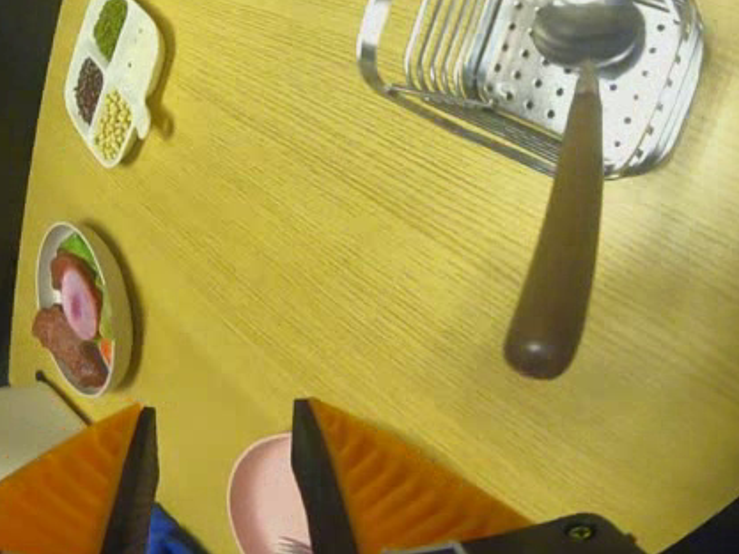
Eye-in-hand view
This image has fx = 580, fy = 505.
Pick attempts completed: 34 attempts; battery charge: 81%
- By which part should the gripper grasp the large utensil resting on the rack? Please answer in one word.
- Handle
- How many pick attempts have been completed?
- 34 attempts
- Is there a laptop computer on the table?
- No, there is not.
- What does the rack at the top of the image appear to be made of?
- It appears to be made of metal.
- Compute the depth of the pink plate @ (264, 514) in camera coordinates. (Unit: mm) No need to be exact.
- 366 mm
